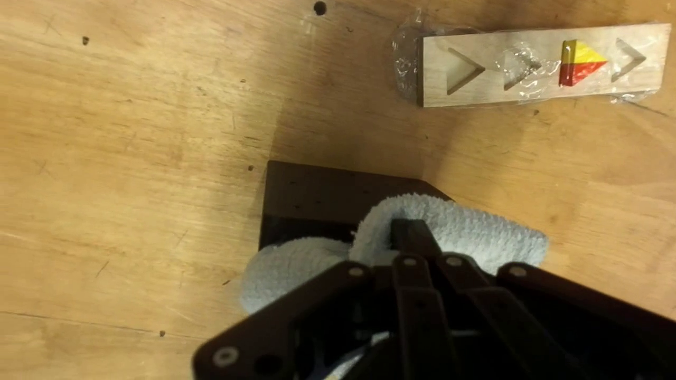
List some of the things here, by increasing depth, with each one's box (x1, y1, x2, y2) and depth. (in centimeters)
- yellow and red triangle: [559, 40, 608, 87]; 30.3 cm
- wooden puzzle board: [418, 24, 671, 107]; 30.4 cm

